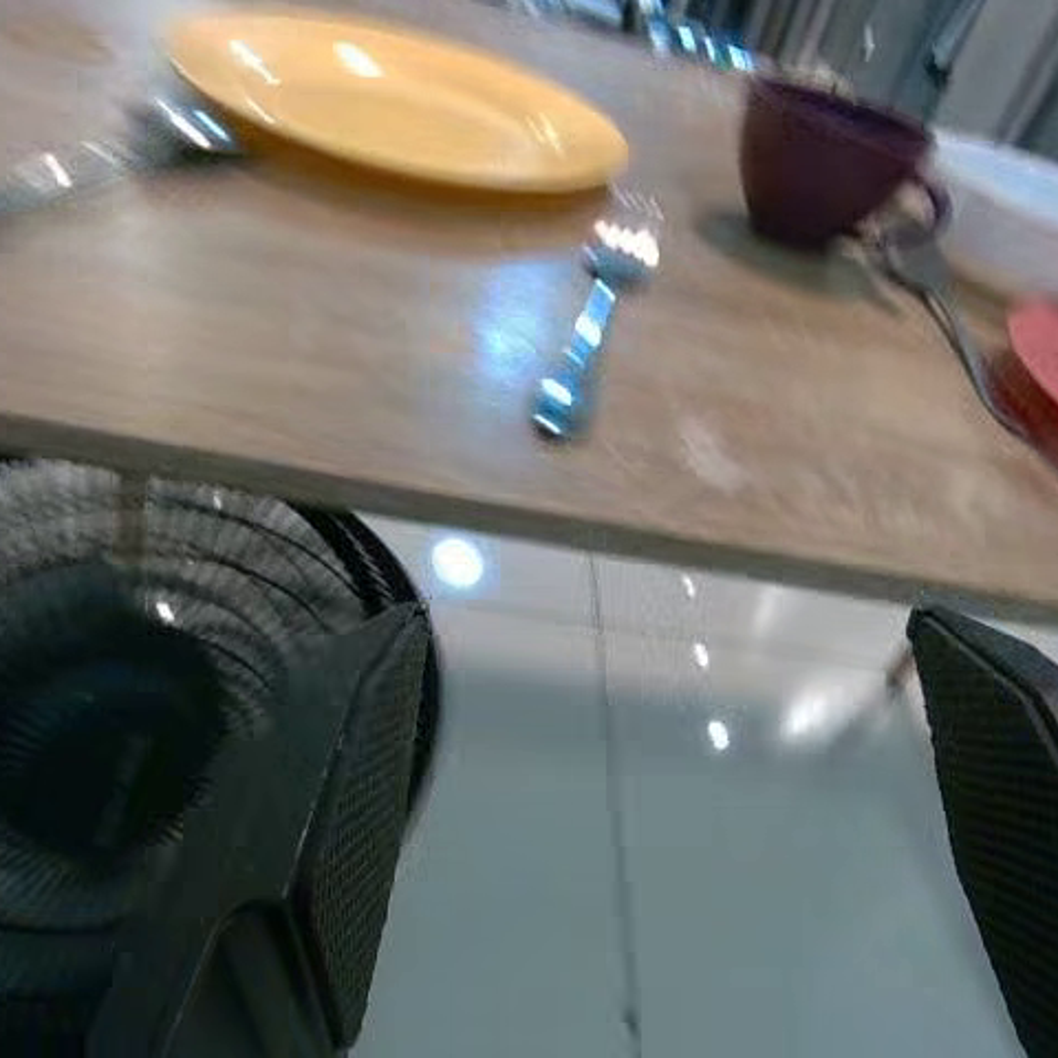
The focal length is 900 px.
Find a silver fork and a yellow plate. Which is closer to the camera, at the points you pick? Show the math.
Silver fork: at (622, 252), depth ≈ 37.3 cm
Yellow plate: at (362, 89), depth ≈ 43.1 cm
Comparison: 37.3 < 43.1
Closer to the camera: silver fork
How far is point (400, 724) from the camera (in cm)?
8.8
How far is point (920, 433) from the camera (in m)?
0.327
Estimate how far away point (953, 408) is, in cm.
34.9
